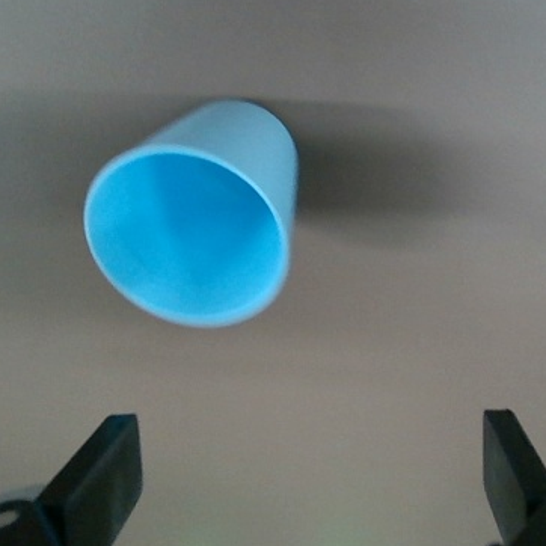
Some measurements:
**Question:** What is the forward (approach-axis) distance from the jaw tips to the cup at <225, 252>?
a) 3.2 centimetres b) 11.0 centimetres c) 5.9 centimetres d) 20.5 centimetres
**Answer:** b)

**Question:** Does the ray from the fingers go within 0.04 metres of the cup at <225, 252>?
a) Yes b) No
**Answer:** b)

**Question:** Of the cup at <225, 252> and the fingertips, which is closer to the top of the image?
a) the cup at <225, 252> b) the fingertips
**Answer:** a)

